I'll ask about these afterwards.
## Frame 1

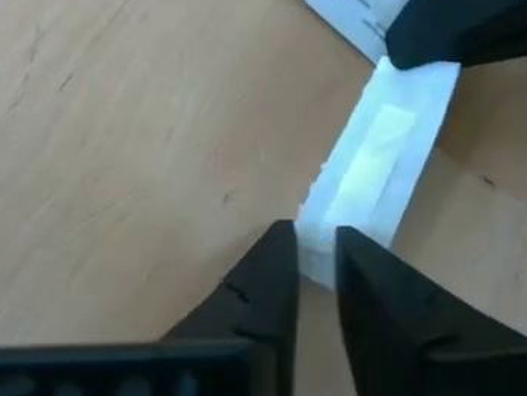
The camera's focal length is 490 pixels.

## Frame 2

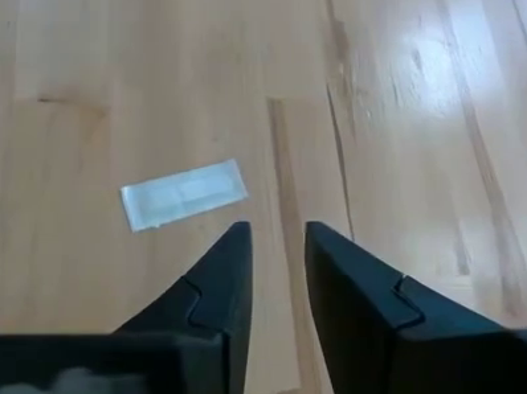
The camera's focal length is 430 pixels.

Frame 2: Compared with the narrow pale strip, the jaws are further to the right in the image.
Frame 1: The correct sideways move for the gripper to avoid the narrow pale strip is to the left.
